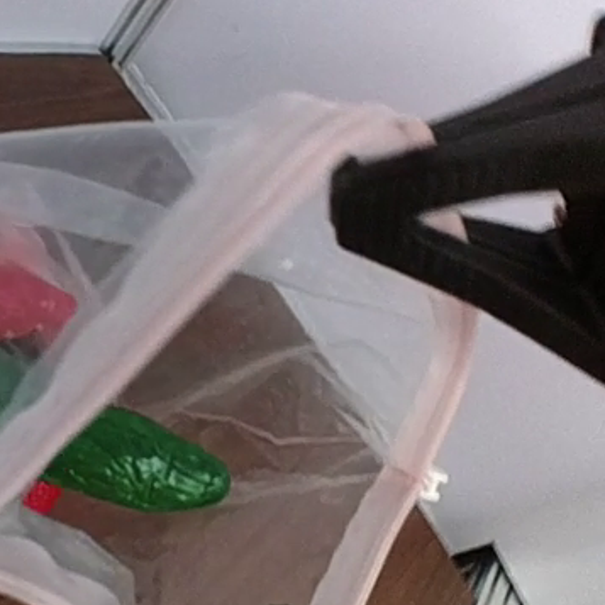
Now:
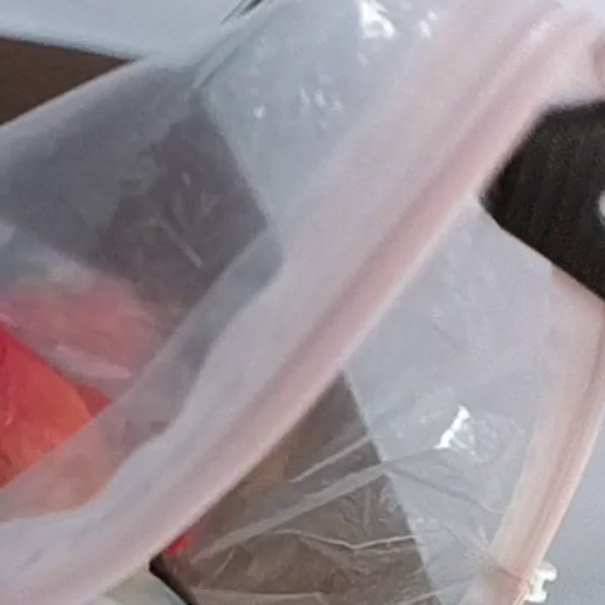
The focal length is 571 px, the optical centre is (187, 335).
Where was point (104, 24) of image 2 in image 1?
[14, 24]
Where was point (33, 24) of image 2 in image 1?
out of view
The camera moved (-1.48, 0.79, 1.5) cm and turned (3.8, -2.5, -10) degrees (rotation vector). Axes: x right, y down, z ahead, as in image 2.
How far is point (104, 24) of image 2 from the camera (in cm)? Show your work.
Match in image 1: (14, 24)
Lens distortion: too large to triangulate
Estimated depth ≈ 49.9 cm
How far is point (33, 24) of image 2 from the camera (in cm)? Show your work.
Match in image 1: out of view, so can't triangulate
Estimated depth ≈ 45.6 cm
